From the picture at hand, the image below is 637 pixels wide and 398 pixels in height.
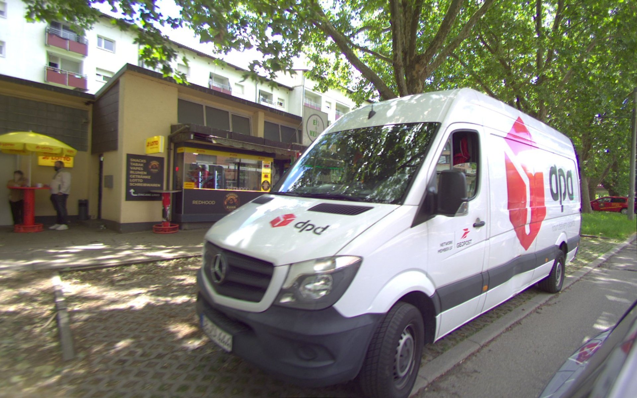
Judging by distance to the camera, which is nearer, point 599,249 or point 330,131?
point 330,131

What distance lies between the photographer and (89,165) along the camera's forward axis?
403 inches

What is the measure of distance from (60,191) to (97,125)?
2.22 m

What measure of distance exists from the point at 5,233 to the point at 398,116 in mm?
9660

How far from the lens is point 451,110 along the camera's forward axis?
9.63 ft

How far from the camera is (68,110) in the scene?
9.99m

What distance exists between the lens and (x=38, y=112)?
9.46 metres

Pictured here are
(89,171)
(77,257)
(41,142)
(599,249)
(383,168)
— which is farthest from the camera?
(89,171)

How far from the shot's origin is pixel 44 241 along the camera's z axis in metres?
7.09

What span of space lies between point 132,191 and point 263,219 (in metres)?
7.63

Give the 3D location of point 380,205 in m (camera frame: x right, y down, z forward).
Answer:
(0.46, 0.07, 2.28)

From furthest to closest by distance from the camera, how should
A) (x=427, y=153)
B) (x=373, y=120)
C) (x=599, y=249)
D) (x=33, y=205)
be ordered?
(x=599, y=249), (x=33, y=205), (x=373, y=120), (x=427, y=153)

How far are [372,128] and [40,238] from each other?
322 inches

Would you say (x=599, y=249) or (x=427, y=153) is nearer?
(x=427, y=153)

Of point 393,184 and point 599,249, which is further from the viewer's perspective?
point 599,249

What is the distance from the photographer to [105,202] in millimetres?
9499

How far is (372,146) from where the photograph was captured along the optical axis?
4.39 m

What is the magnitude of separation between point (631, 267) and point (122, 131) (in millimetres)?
12264

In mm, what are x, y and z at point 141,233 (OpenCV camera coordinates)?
(-4491, 958, 8564)

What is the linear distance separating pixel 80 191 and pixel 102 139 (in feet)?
6.29

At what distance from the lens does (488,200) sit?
126 inches

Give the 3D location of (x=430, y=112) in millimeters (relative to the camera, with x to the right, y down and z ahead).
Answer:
(1049, -716, 2980)

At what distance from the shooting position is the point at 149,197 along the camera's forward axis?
29.8 feet
